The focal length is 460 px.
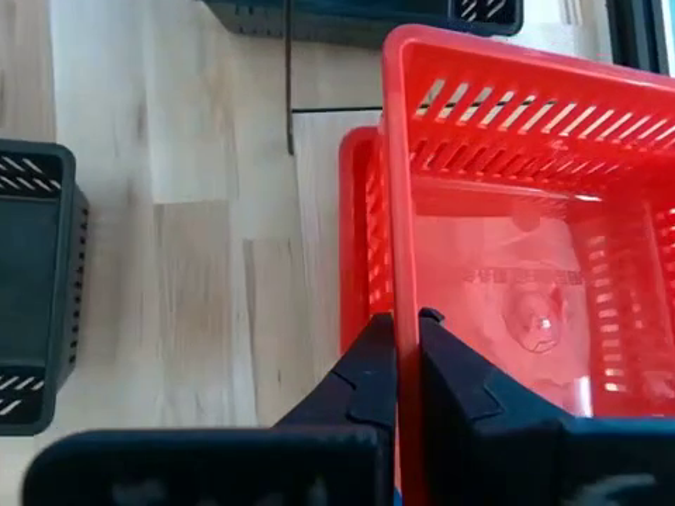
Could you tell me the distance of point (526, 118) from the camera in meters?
0.15

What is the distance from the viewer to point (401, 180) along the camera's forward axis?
0.322 ft

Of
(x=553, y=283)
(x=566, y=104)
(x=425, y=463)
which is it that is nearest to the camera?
(x=425, y=463)

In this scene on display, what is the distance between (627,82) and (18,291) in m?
0.27

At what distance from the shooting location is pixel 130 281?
0.767ft

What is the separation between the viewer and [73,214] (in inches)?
7.47

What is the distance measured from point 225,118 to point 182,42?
0.147ft

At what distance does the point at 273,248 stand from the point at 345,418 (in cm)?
18.8

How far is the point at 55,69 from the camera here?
0.23m

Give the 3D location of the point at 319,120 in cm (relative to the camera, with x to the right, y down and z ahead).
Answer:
(-0.9, -7.2, 24.7)

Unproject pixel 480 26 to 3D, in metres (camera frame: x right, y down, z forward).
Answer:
(0.068, -0.108, 0.213)

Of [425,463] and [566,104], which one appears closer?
[425,463]

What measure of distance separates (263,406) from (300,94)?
0.548 ft

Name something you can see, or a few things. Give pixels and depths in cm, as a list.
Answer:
- red basket (560, 253): 19.1 cm

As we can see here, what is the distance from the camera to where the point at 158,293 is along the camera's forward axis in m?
0.23

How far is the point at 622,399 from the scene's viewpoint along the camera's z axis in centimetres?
18.4

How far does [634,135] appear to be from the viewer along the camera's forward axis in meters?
0.16

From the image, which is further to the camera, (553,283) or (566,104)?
(553,283)
